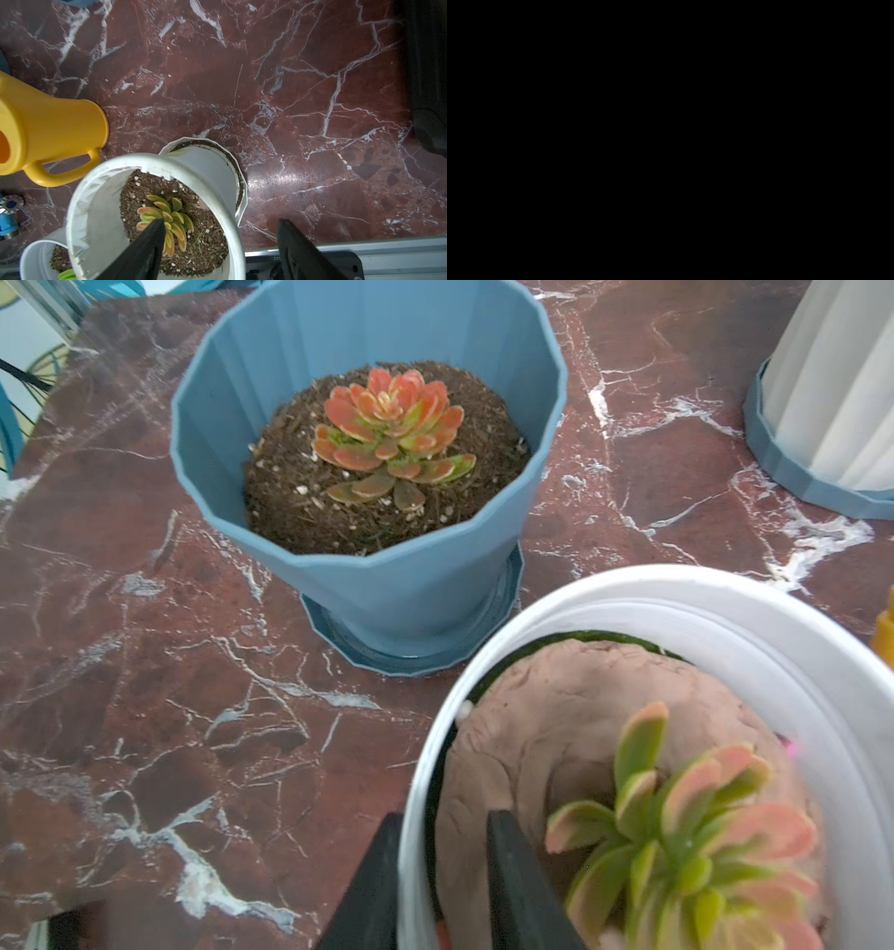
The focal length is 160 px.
How much more must the gripper move forward for its fingers to be level with the large white pot seen at (91, 208)? (Unit: centimetres)
Answer: Approximately 4.7 centimeters.
what's the side-to-side gap from the fingers to the large white pot seen at (91, 208)
(Unit: centimetres)
Answer: Should be 12.8 centimeters to the left.
